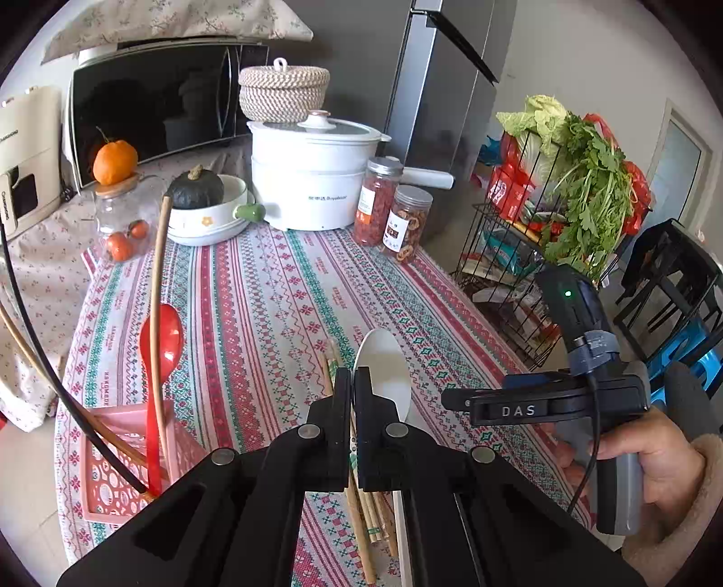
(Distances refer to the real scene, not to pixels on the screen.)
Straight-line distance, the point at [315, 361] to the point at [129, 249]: 38 cm.
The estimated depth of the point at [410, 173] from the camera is 53 cm.
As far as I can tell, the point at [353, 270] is 43 cm from the camera.
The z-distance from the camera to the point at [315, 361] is 30 cm.
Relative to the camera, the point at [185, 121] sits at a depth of 42 cm.
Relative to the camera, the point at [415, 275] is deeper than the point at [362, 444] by 37 cm.
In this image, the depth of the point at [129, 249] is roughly 35 cm.
